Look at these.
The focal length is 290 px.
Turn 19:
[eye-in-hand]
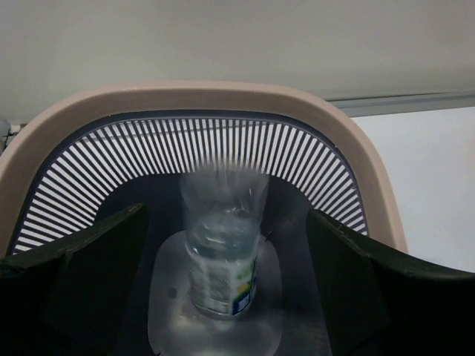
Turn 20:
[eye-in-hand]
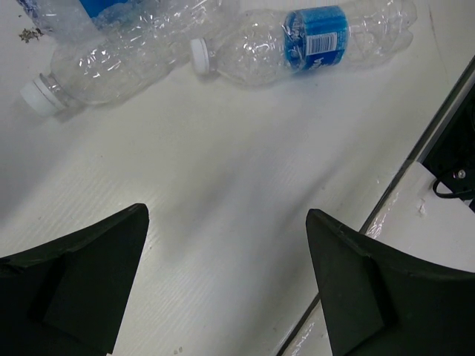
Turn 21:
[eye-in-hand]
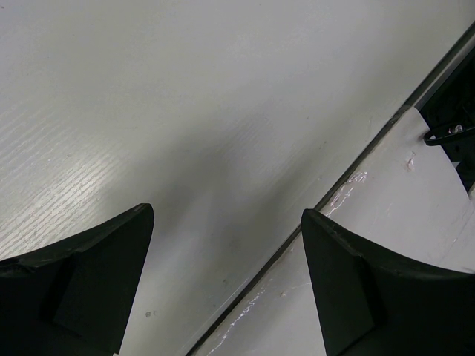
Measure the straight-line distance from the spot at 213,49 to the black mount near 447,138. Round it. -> 0.23 m
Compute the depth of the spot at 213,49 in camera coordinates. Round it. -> 0.23 m
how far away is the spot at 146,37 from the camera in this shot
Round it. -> 0.21 m
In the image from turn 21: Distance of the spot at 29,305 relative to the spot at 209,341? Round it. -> 0.19 m
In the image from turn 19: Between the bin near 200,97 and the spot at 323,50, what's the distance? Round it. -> 0.35 m
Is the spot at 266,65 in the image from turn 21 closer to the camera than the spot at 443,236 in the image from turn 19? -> yep
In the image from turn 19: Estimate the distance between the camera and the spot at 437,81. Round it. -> 0.58 m
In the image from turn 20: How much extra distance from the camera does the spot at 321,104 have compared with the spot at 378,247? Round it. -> 0.23 m
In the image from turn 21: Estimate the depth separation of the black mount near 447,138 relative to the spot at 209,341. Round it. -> 0.05 m
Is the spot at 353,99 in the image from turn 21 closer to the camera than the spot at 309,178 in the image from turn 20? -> yep
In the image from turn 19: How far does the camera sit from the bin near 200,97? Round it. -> 0.21 m
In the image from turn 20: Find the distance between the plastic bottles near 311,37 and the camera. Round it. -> 0.27 m
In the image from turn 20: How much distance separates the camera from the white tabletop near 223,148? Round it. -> 0.30 m
